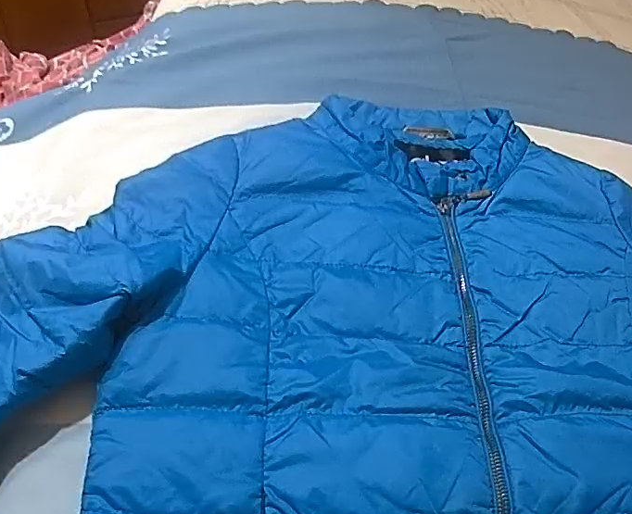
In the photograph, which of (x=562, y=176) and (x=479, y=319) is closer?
(x=479, y=319)

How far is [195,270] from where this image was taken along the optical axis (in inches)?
15.14

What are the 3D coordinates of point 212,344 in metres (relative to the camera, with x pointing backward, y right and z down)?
(-0.343, -0.064, 0.053)

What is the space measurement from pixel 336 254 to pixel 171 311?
12.2cm

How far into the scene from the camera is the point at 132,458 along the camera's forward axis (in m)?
0.284

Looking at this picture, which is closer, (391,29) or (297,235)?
(297,235)

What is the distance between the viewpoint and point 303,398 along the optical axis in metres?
0.318

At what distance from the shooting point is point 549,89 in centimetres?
62.4

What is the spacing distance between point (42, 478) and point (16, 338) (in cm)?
9.2

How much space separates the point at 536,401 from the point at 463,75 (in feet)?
1.382

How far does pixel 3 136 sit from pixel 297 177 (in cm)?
33.1

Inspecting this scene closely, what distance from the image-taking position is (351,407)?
1.036ft

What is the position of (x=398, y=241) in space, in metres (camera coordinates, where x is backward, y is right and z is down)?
(-0.417, 0.060, -0.013)

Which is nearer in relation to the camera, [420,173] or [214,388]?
[214,388]

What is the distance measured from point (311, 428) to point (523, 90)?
49.0 centimetres

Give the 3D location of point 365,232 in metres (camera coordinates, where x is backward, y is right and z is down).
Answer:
(-0.421, 0.036, -0.018)

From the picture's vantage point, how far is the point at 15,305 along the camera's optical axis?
13.36 inches

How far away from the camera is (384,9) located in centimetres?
74.3

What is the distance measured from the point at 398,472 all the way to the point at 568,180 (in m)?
0.328

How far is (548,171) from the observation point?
0.486 metres

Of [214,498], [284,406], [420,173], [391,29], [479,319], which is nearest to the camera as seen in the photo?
[214,498]

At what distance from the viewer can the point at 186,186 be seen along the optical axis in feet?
1.442

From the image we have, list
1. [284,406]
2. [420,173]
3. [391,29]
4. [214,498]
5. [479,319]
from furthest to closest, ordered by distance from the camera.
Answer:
[391,29] > [420,173] > [479,319] > [284,406] > [214,498]
